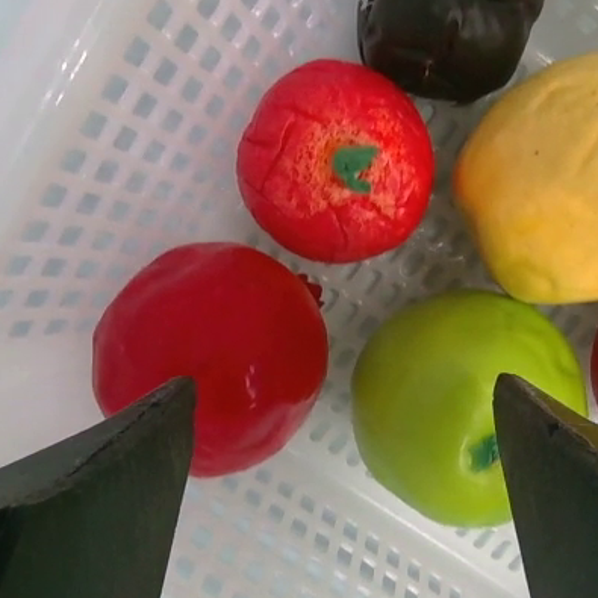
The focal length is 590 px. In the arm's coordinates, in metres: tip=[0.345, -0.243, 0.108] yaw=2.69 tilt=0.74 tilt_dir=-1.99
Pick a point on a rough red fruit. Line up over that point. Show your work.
Rough red fruit: pixel (335, 161)
Going straight down, the gripper lands at: (351, 322)
Error right in the picture ~ -0.004 m
Error up in the picture ~ 0.056 m
Picture right, in the arm's axes = (cos(yaw), sin(yaw)) = (cos(2.69), sin(2.69)) = (-0.900, 0.436)
Picture up, in the arm's axes = (-sin(yaw), cos(yaw)) = (-0.436, -0.900)
Move = error right * picture right + error up * picture up = -0.004 * (-0.900, 0.436) + 0.056 * (-0.436, -0.900) = (-0.021, -0.052) m
Target = tip + move = (0.345, -0.243) + (-0.021, -0.052) = (0.324, -0.295) m
Length of the move = sqrt((-0.021)**2 + (-0.052)**2) = 0.056 m
Lined up already (within 0.02 m)? 0.056 >= 0.02, so no
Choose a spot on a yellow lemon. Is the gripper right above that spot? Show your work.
Yellow lemon: pixel (597, 171)
Going straight down, the gripper lands at: (351, 322)
Error right in the picture ~ 0.069 m
Error up in the picture ~ 0.052 m
Picture right, in the arm's axes = (cos(yaw), sin(yaw)) = (cos(2.69), sin(2.69)) = (-0.900, 0.436)
Picture up, in the arm's axes = (-sin(yaw), cos(yaw)) = (-0.436, -0.900)
Move = error right * picture right + error up * picture up = 0.069 * (-0.900, 0.436) + 0.052 * (-0.436, -0.900) = (-0.085, -0.017) m
Target = tip + move = (0.345, -0.243) + (-0.085, -0.017) = (0.260, -0.260) m
Length of the move = sqrt((-0.085)**2 + (-0.017)**2) = 0.087 m
Lined up (within 0.02 m)? 0.087 >= 0.02, so no
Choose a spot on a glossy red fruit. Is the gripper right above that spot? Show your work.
Glossy red fruit: pixel (212, 351)
Going straight down, the gripper lands at: (351, 322)
Error right in the picture ~ -0.038 m
Error up in the picture ~ 0.003 m
Picture right, in the arm's axes = (cos(yaw), sin(yaw)) = (cos(2.69), sin(2.69)) = (-0.900, 0.436)
Picture up, in the arm's axes = (-sin(yaw), cos(yaw)) = (-0.436, -0.900)
Move = error right * picture right + error up * picture up = -0.038 * (-0.900, 0.436) + 0.003 * (-0.436, -0.900) = (0.033, -0.019) m
Target = tip + move = (0.345, -0.243) + (0.033, -0.019) = (0.378, -0.262) m
Length of the move = sqrt(0.033**2 + (-0.019)**2) = 0.038 m
Lined up (within 0.02 m)? 0.038 >= 0.02, so no
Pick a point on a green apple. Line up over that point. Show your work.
Green apple: pixel (468, 408)
Going straight down, the gripper lands at: (351, 322)
Error right in the picture ~ 0.034 m
Error up in the picture ~ -0.013 m
Picture right, in the arm's axes = (cos(yaw), sin(yaw)) = (cos(2.69), sin(2.69)) = (-0.900, 0.436)
Picture up, in the arm's axes = (-sin(yaw), cos(yaw)) = (-0.436, -0.900)
Move = error right * picture right + error up * picture up = 0.034 * (-0.900, 0.436) + (-0.013) * (-0.436, -0.900) = (-0.025, 0.027) m
Target = tip + move = (0.345, -0.243) + (-0.025, 0.027) = (0.320, -0.216) m
Length of the move = sqrt((-0.025)**2 + 0.027**2) = 0.037 m
Lined up already (within 0.02 m)? 0.037 >= 0.02, so no
